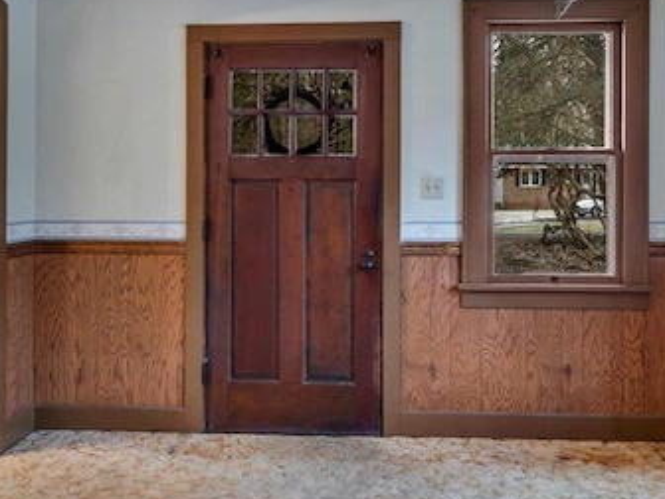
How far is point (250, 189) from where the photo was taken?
3.86 meters

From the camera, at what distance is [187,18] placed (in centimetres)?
377

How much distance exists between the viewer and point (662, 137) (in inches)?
144

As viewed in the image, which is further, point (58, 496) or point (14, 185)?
point (14, 185)

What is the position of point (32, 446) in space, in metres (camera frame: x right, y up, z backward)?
(-1.53, -1.00, -3.74)

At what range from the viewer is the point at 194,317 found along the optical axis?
3.89 metres

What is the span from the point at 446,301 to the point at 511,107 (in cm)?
109

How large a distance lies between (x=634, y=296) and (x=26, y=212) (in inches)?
128

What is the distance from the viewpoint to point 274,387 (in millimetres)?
3937

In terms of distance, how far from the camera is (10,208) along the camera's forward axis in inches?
145

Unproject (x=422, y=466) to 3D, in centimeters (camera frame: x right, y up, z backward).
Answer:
(43, -102, -347)

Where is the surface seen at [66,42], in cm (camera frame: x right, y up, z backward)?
(-146, 114, -383)

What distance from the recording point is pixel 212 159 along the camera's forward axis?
151 inches

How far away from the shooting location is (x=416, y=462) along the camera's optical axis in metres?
3.51

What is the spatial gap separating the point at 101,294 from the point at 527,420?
237 centimetres

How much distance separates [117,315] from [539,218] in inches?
92.3

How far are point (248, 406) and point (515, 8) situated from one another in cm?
256

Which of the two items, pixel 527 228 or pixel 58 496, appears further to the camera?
pixel 527 228

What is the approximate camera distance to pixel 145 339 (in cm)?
393

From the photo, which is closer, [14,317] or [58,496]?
[58,496]

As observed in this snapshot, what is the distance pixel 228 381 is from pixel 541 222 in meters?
1.90
